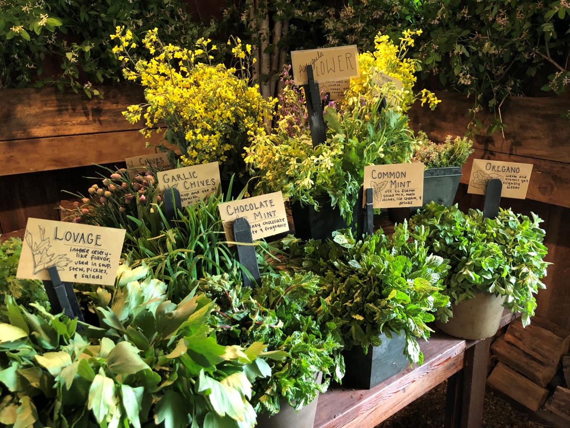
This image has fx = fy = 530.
Let me know the depth of the yellow flower cluster at pixel x=195, y=99.
a) 0.739 m
b) 1.263 m
Answer: b) 1.263 m
please estimate depth for the dark green foliage at pixel x=375, y=285
a) 0.948 m
b) 0.443 m
Answer: a) 0.948 m
how about the black plastic pot at pixel x=375, y=363, is it farther than 0.6 m from the camera
a) Yes
b) No
Answer: a) Yes
How far does the black plastic stake at pixel x=315, y=109 sit from the black plastic pot at pixel x=375, y=363?
a) 0.543 m
b) 1.030 m
Answer: a) 0.543 m
